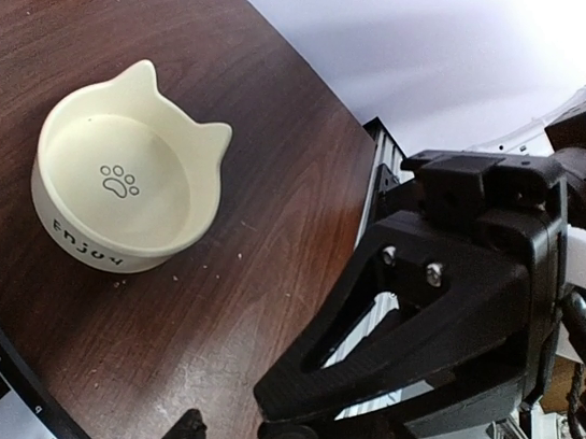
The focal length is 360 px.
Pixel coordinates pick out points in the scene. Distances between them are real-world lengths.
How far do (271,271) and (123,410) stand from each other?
0.169m

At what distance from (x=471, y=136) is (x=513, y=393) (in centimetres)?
62.5

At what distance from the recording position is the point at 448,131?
2.052ft

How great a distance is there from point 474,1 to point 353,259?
0.565 metres

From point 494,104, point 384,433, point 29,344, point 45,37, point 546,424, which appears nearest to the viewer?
point 384,433

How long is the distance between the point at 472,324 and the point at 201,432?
0.258 feet

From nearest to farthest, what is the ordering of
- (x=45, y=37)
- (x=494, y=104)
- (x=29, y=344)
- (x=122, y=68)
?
(x=29, y=344), (x=45, y=37), (x=122, y=68), (x=494, y=104)

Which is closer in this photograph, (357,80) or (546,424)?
(357,80)

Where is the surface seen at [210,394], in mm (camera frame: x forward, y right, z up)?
(219, -56, -117)

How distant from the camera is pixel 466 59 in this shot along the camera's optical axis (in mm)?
528

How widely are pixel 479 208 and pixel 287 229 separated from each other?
252mm

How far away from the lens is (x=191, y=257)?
0.839 feet

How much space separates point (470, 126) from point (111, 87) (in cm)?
60.3

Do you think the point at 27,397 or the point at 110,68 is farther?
the point at 110,68

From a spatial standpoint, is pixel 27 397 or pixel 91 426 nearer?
pixel 27 397

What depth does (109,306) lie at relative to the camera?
7.73 inches

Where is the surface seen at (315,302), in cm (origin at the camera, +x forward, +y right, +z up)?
(33.2, 2.1, -7.8)

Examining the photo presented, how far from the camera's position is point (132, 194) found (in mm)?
229

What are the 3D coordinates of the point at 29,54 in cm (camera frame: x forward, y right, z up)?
(21.1, -20.3, 13.2)

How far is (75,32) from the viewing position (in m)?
0.250

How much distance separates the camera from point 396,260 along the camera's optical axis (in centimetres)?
11.6

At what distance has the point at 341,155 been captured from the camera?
48.9cm

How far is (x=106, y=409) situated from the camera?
0.549ft
